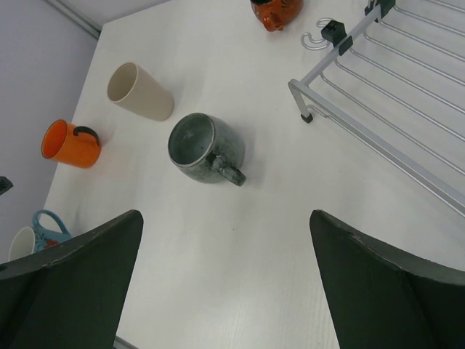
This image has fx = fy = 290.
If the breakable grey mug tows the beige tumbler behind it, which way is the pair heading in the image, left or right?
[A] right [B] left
[A]
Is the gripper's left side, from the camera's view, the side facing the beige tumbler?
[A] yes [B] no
[A]
